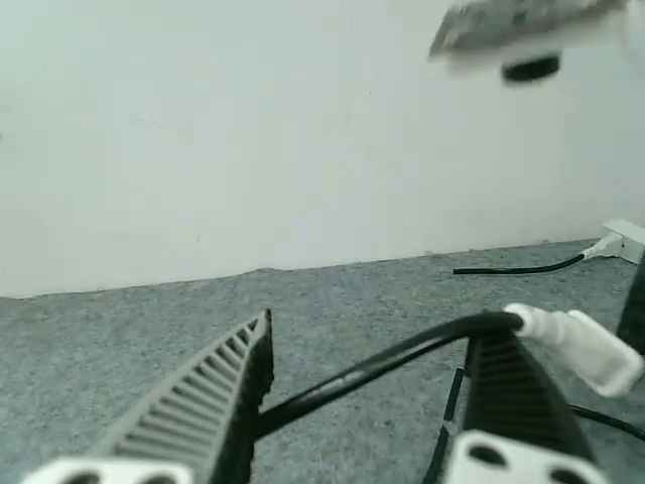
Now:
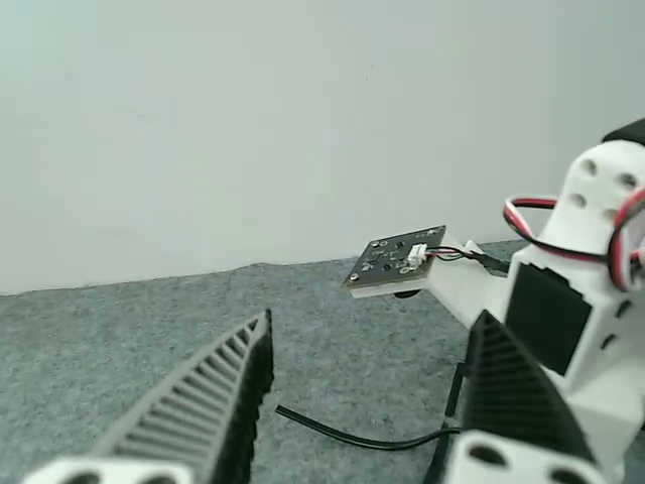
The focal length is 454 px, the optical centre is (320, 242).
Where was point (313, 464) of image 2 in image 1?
[319, 465]
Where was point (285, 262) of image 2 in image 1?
[290, 267]
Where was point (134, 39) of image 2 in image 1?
[145, 53]
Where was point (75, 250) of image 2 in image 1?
[85, 255]
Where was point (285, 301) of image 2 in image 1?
[290, 307]
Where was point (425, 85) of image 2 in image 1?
[427, 97]
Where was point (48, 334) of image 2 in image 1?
[61, 337]
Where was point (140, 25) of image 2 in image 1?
[151, 40]
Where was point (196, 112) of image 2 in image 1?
[204, 123]
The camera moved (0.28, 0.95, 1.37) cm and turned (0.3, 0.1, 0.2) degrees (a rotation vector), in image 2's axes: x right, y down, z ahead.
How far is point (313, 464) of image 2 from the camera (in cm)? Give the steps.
Match in image 1: (319, 465)
Lens distortion: small
Without the rotation = (319, 465) rotated by (-0.3, -0.1, -0.2) degrees = (319, 468)
Shift in x = 319 − 313 = 6 px, too small to triangulate
Depth ≈ 26.9 cm
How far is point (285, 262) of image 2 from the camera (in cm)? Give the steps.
Match in image 1: (290, 267)
Lens distortion: small
Without the rotation = (290, 267) rotated by (-0.3, -0.1, -0.2) degrees = (289, 269)
Shift in y = 269 − 262 = 7 px, too small to triangulate
Depth ≈ 49.5 cm
